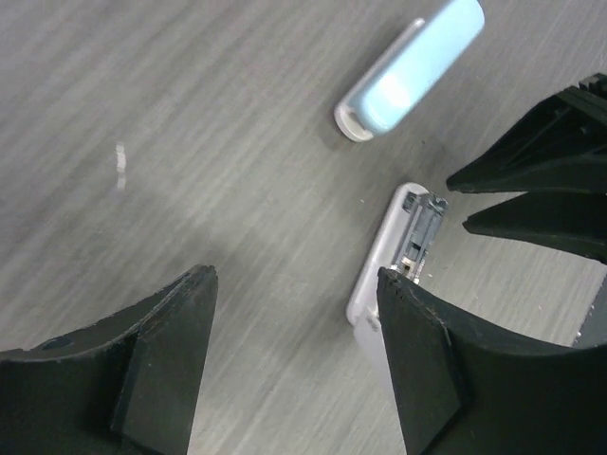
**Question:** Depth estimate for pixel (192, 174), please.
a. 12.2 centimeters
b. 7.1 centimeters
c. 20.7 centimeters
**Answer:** c. 20.7 centimeters

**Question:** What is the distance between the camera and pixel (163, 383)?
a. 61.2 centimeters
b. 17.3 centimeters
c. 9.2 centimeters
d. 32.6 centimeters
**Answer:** c. 9.2 centimeters

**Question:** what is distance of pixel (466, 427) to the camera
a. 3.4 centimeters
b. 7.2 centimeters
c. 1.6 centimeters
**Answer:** b. 7.2 centimeters

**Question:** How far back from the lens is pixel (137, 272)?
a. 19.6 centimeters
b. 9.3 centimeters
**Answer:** a. 19.6 centimeters

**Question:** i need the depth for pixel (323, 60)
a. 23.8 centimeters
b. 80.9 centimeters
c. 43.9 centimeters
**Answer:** a. 23.8 centimeters

